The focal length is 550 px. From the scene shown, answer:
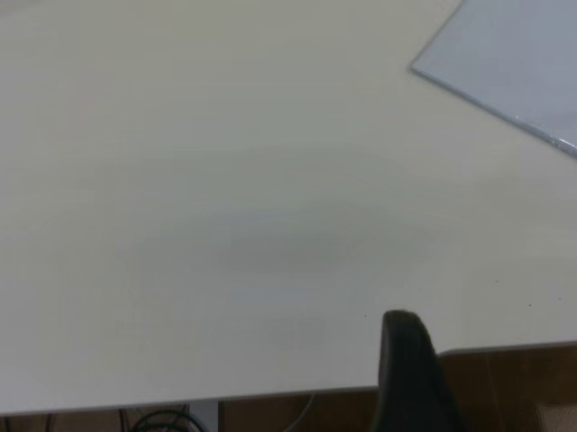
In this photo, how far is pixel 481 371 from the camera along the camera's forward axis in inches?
56.01

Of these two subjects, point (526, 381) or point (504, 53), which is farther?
point (526, 381)

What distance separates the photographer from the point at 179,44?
618 millimetres

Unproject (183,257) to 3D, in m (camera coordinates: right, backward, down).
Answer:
(-0.103, -0.512, 0.033)

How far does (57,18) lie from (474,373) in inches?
48.71

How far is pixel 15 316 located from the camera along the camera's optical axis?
0.496 metres

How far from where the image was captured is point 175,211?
533 mm

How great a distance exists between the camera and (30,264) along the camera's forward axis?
20.34 inches

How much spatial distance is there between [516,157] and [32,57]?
1.734 ft

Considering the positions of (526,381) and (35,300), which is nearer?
(35,300)

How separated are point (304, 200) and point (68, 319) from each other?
0.238m

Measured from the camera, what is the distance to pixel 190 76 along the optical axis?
1.965 feet

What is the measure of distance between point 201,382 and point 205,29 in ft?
1.277

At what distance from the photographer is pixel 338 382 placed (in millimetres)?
461

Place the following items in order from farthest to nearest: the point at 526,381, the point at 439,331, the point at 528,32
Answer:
the point at 526,381
the point at 528,32
the point at 439,331

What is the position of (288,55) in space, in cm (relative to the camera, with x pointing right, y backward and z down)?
(-0.7, -60.6, -18.3)

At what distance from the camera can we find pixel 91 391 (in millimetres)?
466

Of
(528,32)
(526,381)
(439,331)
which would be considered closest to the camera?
(439,331)

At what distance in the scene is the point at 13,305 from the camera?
0.500 metres

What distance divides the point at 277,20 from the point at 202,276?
312mm

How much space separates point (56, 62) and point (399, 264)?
17.08 inches

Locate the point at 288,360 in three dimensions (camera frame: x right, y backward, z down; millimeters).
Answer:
(-5, -470, 118)

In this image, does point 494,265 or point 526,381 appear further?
point 526,381
